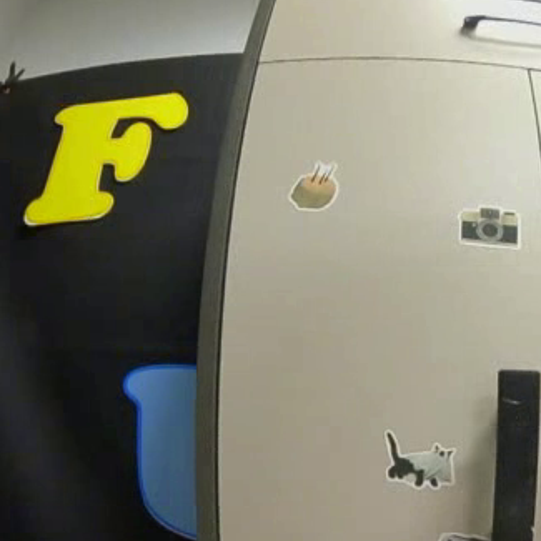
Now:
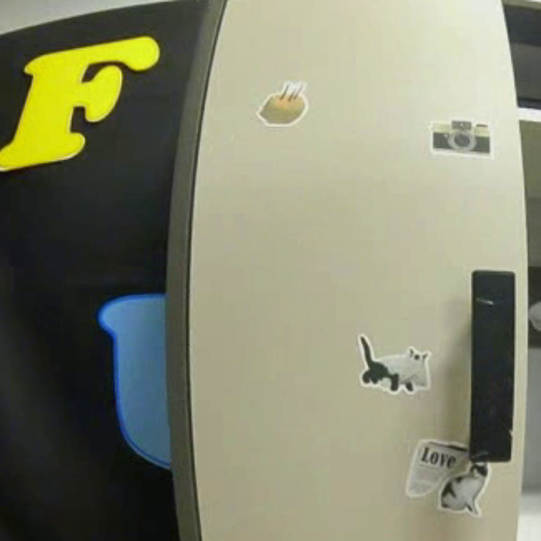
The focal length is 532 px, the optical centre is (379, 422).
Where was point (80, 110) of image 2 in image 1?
[109, 168]
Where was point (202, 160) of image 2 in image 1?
[232, 244]
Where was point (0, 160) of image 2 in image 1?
[29, 214]
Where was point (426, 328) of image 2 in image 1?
[453, 425]
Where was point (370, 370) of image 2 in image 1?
[396, 465]
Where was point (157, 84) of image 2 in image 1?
[186, 145]
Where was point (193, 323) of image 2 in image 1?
[222, 399]
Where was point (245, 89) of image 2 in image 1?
[276, 167]
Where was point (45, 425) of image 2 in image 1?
[67, 484]
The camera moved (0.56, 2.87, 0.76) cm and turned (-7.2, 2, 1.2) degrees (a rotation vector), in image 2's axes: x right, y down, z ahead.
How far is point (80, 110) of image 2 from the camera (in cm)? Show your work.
Match in image 1: (109, 168)
Lens distortion: too large to triangulate
Estimated depth ≈ 71.8 cm
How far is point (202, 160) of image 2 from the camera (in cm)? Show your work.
Match in image 1: (232, 244)
Lens distortion: too large to triangulate
Estimated depth ≈ 36.2 cm
